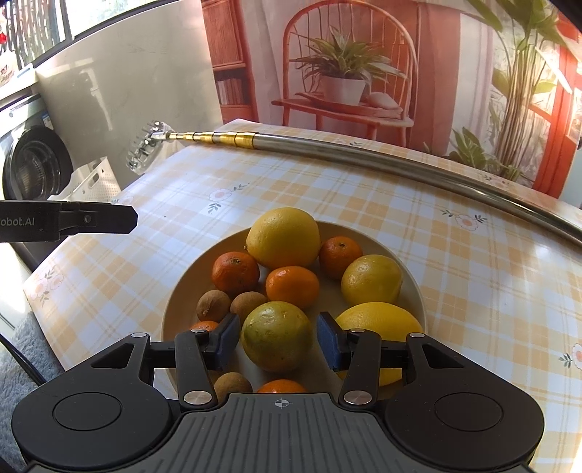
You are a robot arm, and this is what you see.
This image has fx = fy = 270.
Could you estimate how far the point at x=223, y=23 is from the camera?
around 678 millimeters
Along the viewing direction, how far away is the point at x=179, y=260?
around 277 millimeters
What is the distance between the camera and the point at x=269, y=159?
around 418 millimeters
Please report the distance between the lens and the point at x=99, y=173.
around 985 millimeters
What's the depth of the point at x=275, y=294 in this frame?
around 200 millimeters
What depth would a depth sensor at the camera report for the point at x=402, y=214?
around 296 millimeters
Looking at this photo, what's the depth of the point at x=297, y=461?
around 39 millimeters
